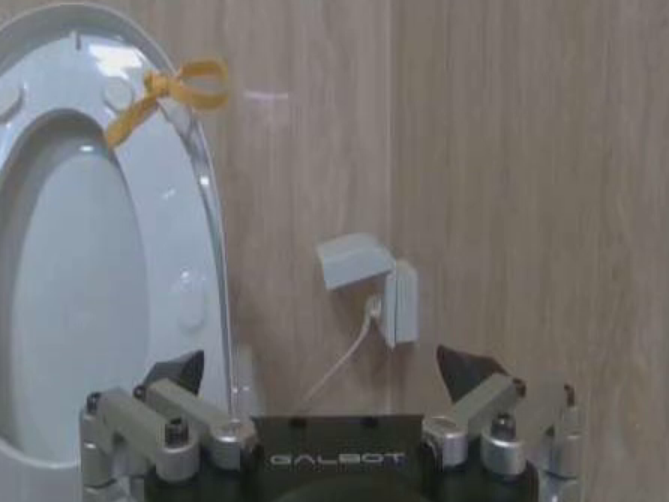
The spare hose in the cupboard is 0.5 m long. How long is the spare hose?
0.5 m
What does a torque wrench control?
How tightly a fastener is turned
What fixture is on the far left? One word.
Toilet
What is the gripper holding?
The gripper isn't holding anything.
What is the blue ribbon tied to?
The ribbon is yellow, not blue; it's tied to the raised seat.
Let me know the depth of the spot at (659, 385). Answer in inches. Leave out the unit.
13.3
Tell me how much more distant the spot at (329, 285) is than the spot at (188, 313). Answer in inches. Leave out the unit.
9.6
